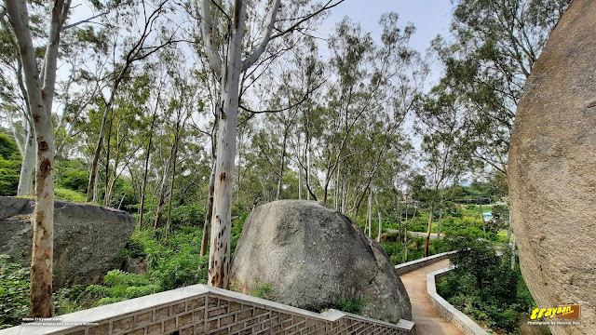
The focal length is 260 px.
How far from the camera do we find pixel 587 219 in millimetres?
2957

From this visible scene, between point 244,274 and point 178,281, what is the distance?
1855mm

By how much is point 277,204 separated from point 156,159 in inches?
733

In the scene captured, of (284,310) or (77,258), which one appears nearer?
(284,310)

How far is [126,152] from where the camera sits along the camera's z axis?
57.1ft

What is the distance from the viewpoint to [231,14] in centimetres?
584

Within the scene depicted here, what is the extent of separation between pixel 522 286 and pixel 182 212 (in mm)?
19617

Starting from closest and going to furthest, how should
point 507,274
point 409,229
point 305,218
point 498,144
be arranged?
point 305,218 → point 507,274 → point 498,144 → point 409,229

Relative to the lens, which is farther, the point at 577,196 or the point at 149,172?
the point at 149,172

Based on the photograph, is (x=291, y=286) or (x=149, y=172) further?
(x=149, y=172)

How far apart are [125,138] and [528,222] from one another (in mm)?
18865

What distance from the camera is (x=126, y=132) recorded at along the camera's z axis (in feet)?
49.0

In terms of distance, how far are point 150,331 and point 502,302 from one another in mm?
11136

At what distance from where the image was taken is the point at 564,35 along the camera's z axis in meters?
3.96

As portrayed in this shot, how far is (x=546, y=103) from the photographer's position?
3.71 meters

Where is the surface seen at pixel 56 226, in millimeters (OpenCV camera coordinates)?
(-5220, 1277, 5660)

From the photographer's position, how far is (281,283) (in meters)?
5.75

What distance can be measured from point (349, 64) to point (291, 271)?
11.3 m

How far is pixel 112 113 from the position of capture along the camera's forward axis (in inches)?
553

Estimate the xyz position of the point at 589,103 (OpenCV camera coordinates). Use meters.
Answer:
(3.59, -0.79, 3.24)

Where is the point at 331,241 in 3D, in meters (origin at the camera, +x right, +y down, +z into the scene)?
(0.85, 1.85, 6.55)

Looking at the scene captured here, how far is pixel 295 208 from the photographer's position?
22.9 ft

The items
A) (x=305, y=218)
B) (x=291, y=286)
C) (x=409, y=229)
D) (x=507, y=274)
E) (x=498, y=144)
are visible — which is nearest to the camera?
(x=291, y=286)
